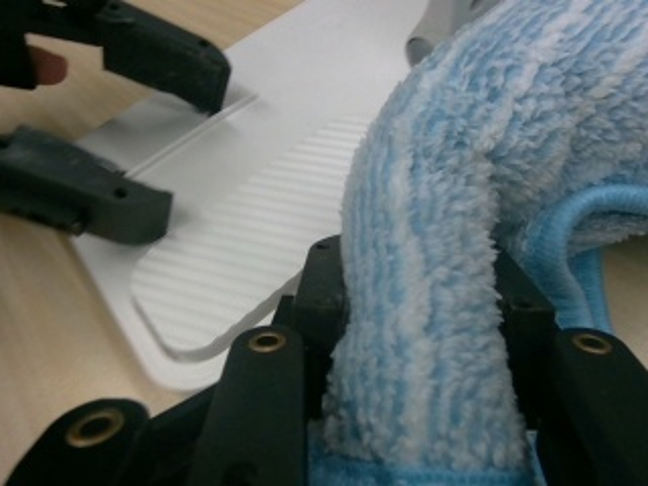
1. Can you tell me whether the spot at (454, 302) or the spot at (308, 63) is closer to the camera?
The spot at (454, 302)
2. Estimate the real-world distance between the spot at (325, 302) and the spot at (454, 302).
About 2.1 cm
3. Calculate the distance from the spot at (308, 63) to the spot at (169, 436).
About 14.5 cm
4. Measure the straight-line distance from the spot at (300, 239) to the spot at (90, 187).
About 5.2 cm
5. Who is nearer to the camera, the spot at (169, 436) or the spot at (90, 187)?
The spot at (169, 436)
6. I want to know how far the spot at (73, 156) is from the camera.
About 11.2 cm
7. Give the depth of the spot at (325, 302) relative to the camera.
About 7.3 cm
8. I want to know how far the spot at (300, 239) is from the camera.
About 12.0 cm
